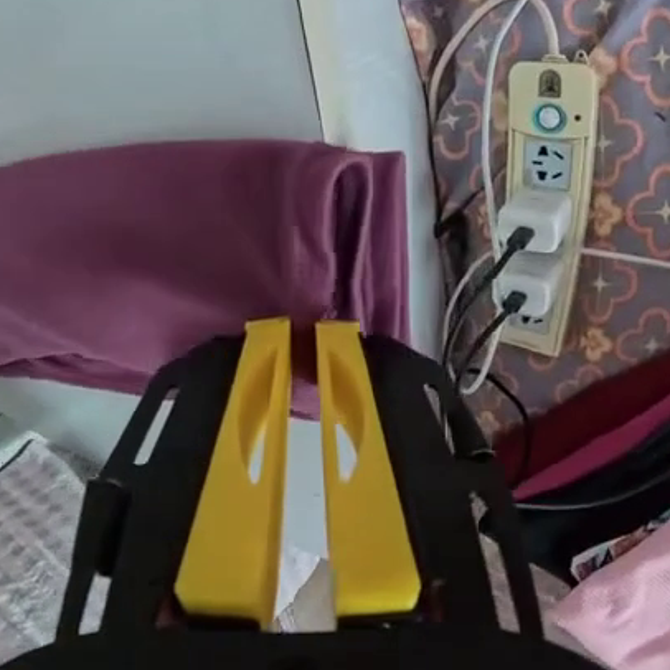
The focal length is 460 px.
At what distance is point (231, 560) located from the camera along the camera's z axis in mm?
63

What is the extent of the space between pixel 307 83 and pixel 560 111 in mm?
211

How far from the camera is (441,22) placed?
12.97 inches

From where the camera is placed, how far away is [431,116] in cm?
37.7

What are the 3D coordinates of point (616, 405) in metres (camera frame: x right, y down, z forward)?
(0.245, 0.062, 0.359)

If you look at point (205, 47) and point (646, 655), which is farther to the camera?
point (646, 655)

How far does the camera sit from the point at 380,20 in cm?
28.0

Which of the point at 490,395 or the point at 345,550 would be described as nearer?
the point at 345,550

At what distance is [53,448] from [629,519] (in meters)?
0.547

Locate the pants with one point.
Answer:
[129, 256]

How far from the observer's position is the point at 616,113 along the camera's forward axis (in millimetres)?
283

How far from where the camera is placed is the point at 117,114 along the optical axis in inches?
8.60

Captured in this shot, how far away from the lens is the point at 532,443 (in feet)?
1.383

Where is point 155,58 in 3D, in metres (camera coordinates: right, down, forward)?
(-0.087, -0.137, 0.192)

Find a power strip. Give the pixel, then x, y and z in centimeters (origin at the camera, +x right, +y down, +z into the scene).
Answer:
(548,160), at (15.9, -12.5, 30.5)

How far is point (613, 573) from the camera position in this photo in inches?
10.38

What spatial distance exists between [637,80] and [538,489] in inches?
13.95

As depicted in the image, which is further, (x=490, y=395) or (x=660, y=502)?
(x=490, y=395)

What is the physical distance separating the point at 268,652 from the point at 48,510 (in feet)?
1.476
